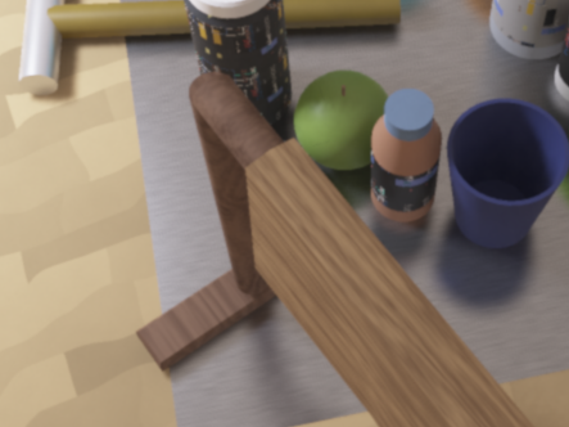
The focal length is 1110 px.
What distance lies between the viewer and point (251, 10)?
0.673m

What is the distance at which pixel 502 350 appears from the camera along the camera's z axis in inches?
27.85

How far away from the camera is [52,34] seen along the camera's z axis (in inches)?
32.05

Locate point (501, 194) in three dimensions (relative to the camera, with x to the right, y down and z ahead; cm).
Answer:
(15.0, -1.3, 75.4)

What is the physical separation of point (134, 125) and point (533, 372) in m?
0.330

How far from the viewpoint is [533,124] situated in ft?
2.293

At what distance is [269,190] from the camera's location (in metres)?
0.491

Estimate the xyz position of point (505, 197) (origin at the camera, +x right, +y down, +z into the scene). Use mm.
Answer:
(152, -11, 753)

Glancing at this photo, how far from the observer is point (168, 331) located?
0.716m

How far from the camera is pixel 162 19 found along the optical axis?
81.6 cm

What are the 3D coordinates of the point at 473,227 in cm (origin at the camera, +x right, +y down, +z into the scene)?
(12.3, 0.9, 71.7)

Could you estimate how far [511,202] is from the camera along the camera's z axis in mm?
660

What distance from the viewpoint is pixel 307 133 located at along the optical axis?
0.736 metres
